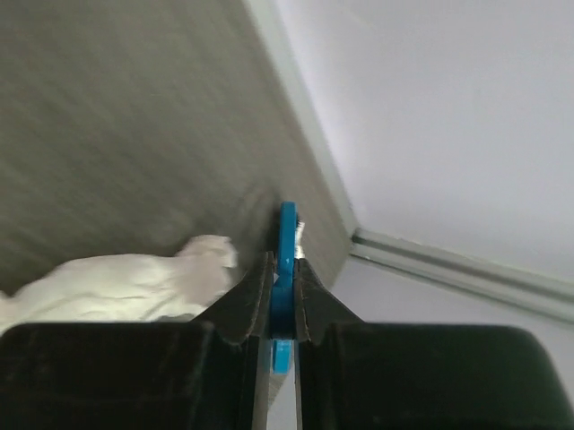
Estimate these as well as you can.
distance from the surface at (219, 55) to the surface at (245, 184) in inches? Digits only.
2.9
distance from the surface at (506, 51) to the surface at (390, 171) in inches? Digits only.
5.3
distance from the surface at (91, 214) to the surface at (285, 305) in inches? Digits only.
3.7
